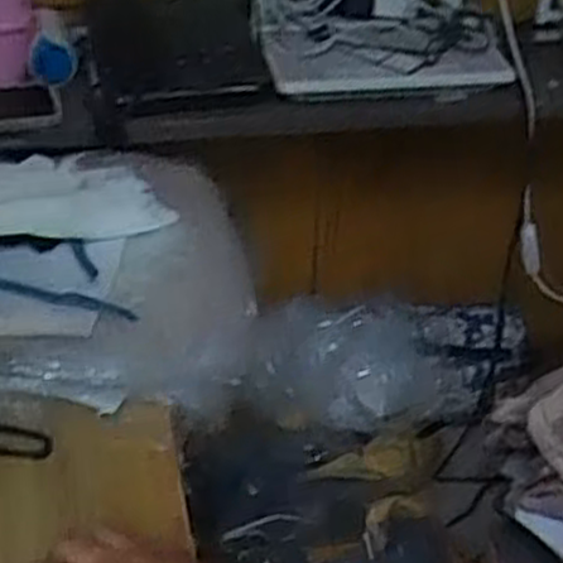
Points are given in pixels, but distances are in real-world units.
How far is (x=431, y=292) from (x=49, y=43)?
2.421 ft

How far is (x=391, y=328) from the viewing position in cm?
99.9

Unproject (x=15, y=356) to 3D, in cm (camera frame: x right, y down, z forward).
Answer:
(-17.0, 4.8, 60.8)

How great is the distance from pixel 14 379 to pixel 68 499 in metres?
0.087

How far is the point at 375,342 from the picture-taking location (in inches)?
38.78

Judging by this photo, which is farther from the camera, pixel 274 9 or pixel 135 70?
pixel 274 9

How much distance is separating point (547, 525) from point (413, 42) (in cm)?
47.3

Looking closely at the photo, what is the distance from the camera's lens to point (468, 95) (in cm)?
95.2

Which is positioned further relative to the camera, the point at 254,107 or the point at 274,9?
the point at 274,9

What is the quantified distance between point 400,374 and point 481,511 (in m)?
0.251

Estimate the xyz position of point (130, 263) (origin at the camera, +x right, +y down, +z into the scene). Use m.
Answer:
(-0.111, -0.013, 0.702)

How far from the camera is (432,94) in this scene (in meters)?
0.929

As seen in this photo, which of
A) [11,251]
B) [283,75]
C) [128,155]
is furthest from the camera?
[283,75]

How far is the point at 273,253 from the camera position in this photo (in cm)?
114.0

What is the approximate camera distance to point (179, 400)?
0.637m

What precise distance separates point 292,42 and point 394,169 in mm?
265

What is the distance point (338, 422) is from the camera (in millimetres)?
952

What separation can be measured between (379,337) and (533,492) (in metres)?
0.230

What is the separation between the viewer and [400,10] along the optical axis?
3.238 feet

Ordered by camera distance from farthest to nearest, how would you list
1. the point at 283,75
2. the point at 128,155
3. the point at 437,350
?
the point at 437,350, the point at 283,75, the point at 128,155

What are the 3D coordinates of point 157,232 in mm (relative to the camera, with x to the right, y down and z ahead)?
(-94, -36, 728)

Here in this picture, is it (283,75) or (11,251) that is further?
(283,75)

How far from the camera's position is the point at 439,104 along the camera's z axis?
945 millimetres
